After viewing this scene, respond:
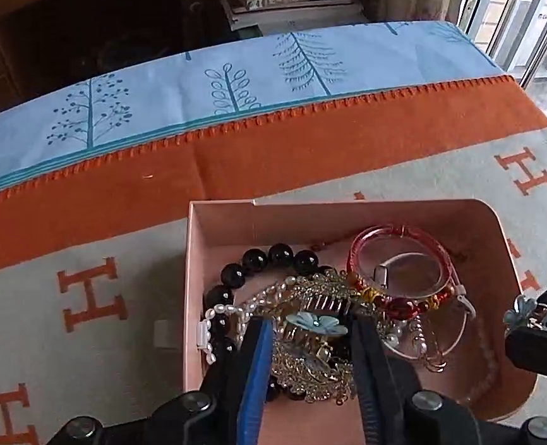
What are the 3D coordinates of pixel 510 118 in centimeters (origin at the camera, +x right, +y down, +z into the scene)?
(22.4, -10.0, 31.1)

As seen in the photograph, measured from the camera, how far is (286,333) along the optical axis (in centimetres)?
19.7

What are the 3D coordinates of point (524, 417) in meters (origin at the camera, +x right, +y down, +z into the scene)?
(0.151, 0.122, 0.180)

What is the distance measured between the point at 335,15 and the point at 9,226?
2.161 ft

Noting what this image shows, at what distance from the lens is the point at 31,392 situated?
19.2 cm

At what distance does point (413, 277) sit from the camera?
21.7 cm

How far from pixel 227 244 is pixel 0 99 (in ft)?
3.35

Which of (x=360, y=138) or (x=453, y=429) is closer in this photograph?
(x=453, y=429)

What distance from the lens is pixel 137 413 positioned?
0.626ft

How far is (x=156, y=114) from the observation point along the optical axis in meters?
0.31

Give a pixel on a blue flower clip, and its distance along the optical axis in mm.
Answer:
[318, 324], 188 mm

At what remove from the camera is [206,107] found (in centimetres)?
31.3

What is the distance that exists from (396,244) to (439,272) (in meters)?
0.03

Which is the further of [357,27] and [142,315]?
[357,27]

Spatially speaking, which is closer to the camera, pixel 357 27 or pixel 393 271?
pixel 393 271

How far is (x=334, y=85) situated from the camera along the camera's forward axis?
0.33 m

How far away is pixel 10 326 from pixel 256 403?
0.22 metres

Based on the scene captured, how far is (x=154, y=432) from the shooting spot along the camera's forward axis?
0.225ft
